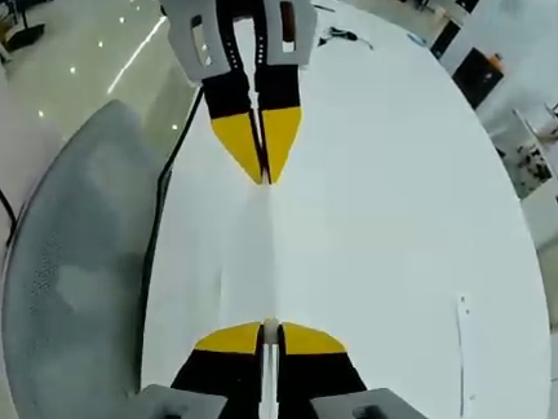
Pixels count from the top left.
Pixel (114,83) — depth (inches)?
62
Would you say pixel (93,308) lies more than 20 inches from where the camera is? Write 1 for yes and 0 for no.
0
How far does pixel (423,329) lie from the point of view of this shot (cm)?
42
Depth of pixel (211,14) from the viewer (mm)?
97
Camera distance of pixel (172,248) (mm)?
365
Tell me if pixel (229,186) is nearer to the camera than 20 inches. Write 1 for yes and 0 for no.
1
